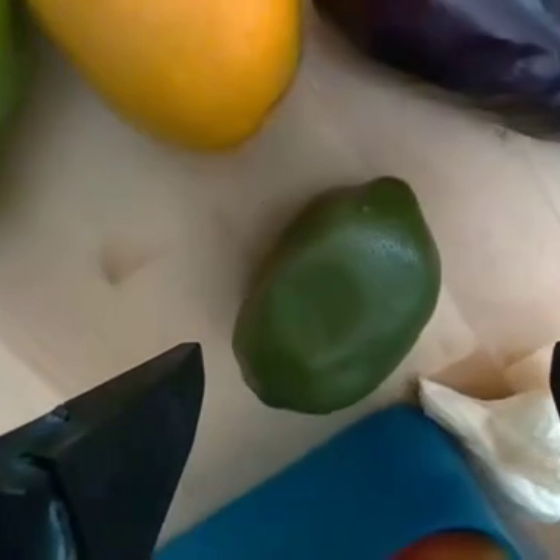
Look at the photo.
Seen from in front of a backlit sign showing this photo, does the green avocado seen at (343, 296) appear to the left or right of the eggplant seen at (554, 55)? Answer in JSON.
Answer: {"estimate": "left"}
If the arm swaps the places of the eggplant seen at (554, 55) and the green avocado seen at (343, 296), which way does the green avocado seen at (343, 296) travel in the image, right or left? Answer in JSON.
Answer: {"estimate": "right"}
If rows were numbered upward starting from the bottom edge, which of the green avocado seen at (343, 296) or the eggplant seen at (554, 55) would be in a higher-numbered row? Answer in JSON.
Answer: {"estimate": "the eggplant"}
